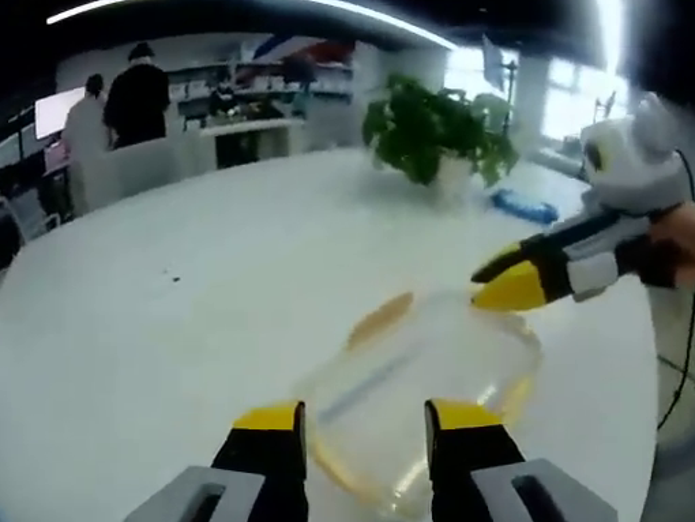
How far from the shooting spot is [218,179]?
820 millimetres

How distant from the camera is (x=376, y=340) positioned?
276 millimetres

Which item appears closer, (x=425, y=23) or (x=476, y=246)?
(x=476, y=246)

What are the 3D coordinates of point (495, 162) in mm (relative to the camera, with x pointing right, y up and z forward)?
(359, 245, 616)

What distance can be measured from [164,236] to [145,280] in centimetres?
15.1

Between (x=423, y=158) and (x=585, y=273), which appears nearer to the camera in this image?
(x=585, y=273)

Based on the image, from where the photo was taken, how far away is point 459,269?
1.306 ft

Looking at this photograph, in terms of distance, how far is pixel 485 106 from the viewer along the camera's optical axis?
0.554 meters

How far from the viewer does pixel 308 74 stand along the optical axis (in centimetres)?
327.9

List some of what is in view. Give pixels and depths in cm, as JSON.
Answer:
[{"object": "white table", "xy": [166, 334], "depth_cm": 27.3}]

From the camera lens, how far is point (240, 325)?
0.296 m

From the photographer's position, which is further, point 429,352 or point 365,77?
point 365,77

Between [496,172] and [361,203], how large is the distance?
36.3cm

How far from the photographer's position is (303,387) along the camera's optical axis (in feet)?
0.758

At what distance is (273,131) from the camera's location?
249.0cm

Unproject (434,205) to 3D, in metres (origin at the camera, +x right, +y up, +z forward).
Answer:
(0.195, 0.128, 0.628)

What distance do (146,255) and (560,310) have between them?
66.0 centimetres

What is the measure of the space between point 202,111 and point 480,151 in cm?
332.7
